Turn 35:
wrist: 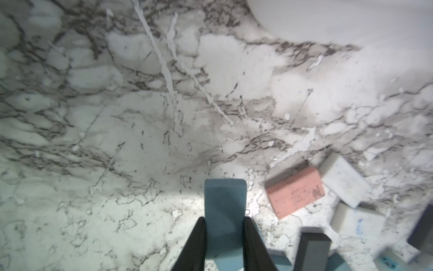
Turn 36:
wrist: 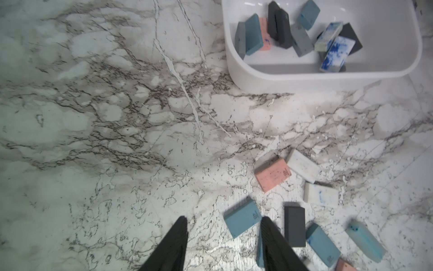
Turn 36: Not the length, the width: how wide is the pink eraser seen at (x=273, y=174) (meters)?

0.025m

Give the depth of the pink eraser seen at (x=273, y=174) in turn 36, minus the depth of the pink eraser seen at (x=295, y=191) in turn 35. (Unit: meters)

0.079m

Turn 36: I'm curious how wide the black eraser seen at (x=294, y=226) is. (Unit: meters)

0.027m

